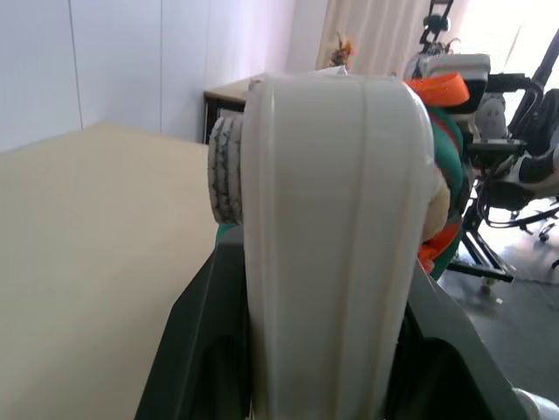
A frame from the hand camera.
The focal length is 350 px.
camera range to the surface at (318, 164) (centimeters): 6
the surface at (324, 392) camera depth (centimeters): 6
distant one of the surface at (105, 115), the surface at (382, 178): surface at (105, 115)
the surface at (288, 399) depth from viewpoint (centimeters): 6
point-to-point distance the surface at (225, 168)–the surface at (324, 392) (centimeters): 4
